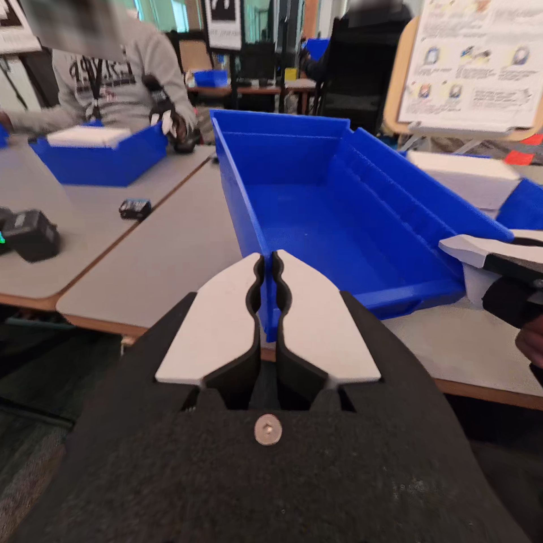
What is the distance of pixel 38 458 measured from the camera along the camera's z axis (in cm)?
71.9

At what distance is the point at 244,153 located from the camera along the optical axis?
0.338 m

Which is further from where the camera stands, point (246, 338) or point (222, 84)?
point (222, 84)

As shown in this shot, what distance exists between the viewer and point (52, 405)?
2.735 feet

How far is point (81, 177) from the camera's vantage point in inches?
23.56

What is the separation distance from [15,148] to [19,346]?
0.738m

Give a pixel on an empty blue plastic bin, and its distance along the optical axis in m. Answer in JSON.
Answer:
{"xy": [323, 223], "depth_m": 0.329}

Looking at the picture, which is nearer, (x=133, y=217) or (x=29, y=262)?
(x=29, y=262)

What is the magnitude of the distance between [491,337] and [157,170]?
2.752ft

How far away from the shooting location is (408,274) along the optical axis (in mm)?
270

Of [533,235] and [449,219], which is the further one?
[449,219]

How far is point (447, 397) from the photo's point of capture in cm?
33.9

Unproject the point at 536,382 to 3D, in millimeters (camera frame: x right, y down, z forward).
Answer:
(284, 120, 245)

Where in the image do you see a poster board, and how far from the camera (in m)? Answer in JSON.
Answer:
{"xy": [476, 58], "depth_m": 0.499}

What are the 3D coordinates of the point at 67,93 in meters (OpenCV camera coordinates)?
(-0.898, -0.785, 1.004)

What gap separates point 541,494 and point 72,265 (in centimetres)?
67.5

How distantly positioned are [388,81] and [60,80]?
188.6 centimetres

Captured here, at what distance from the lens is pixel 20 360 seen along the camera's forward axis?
79.5 centimetres

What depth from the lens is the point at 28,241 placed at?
14.66 inches
